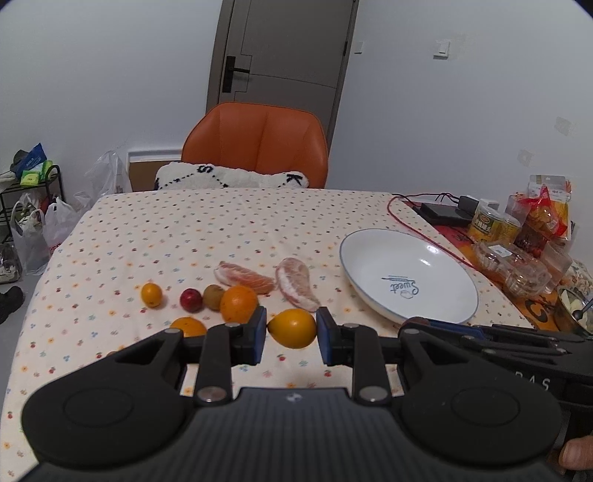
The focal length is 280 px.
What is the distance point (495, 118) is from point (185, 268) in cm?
110.8

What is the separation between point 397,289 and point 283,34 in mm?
1708

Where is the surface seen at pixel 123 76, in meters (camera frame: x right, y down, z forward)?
(-0.996, -1.002, 1.152)

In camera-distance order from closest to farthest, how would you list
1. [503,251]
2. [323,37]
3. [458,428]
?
[458,428]
[503,251]
[323,37]

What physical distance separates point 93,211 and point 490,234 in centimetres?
83.1

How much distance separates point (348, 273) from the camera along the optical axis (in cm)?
31.0

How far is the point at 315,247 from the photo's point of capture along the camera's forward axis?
425 millimetres

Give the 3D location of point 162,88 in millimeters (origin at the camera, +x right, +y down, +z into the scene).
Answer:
(-775, -945, 1300)

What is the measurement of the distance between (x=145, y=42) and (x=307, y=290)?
66.80 inches

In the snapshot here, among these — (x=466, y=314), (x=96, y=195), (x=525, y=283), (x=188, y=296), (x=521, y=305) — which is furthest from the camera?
(x=96, y=195)

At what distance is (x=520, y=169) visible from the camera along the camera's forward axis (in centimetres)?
68.9

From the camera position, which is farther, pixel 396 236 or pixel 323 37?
pixel 323 37

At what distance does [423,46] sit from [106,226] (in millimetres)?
1461

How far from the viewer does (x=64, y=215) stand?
40.86 inches

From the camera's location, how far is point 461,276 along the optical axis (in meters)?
0.359

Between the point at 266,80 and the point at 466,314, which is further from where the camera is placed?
the point at 266,80

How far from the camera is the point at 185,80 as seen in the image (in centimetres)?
132.4

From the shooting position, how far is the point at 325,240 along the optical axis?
17.51 inches

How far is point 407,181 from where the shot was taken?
1.245 meters

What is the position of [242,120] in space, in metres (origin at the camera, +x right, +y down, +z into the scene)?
(-0.172, -0.427, 0.845)

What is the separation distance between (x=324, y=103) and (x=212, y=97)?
75.4 cm

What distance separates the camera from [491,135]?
2.549 feet

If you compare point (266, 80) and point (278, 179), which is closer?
point (278, 179)
